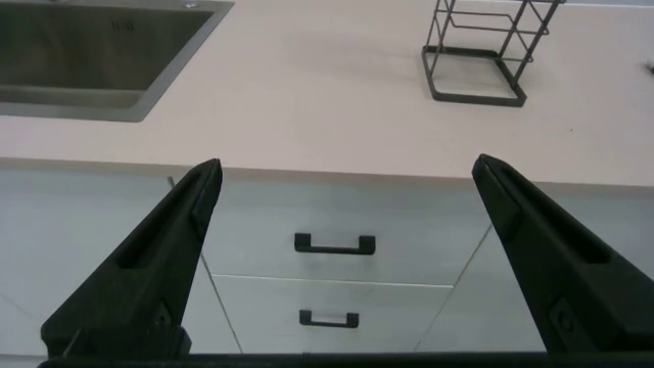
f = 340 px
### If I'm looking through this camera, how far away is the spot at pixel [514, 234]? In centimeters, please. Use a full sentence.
Looking through the camera, the spot at pixel [514, 234] is about 10.5 centimeters away.

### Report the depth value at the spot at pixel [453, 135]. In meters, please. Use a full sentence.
From where the picture was taken, the spot at pixel [453, 135] is about 0.371 meters away.

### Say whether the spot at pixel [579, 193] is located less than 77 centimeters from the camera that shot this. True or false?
true

